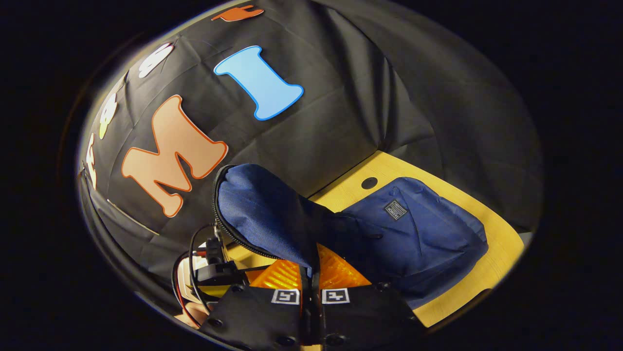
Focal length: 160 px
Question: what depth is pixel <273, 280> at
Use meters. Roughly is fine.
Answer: 0.08 m.

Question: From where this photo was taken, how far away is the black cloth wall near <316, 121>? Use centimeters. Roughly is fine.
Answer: 41 cm.

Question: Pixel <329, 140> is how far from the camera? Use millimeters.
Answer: 441 mm.

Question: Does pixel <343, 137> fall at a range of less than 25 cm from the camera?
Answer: No.

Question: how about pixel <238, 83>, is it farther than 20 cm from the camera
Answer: Yes.

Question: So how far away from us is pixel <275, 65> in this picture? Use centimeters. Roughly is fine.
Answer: 30 cm.

